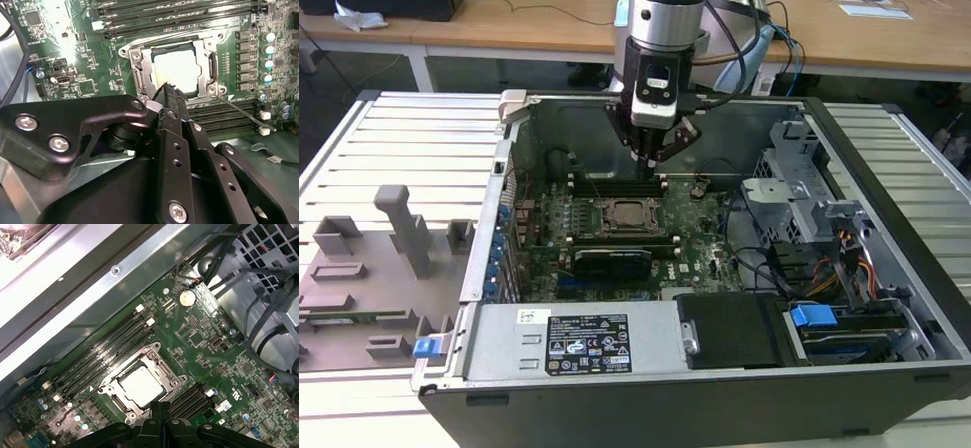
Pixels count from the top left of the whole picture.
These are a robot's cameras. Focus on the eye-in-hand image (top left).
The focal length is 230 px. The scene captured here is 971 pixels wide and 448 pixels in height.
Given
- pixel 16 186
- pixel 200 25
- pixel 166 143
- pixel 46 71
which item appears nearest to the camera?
pixel 16 186

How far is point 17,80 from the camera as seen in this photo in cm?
19.8

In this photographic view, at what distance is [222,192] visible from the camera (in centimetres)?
7.8

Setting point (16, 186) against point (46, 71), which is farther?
point (46, 71)

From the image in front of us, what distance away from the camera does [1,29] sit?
225mm

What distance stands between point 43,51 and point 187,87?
0.14 meters

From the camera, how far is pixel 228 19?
0.21 metres

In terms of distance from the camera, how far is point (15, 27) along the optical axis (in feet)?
0.68

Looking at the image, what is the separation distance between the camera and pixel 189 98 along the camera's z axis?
0.24 meters

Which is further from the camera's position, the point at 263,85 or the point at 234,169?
the point at 263,85

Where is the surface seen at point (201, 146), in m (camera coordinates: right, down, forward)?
(0.024, 0.016, 0.108)

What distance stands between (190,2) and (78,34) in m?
0.11

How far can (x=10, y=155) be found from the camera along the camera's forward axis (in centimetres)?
6.6

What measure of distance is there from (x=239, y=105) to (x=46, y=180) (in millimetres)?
220

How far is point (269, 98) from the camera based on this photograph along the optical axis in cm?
24.6

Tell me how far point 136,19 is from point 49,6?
7.8 cm

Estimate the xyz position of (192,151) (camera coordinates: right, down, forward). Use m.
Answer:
(0.020, 0.019, 0.109)
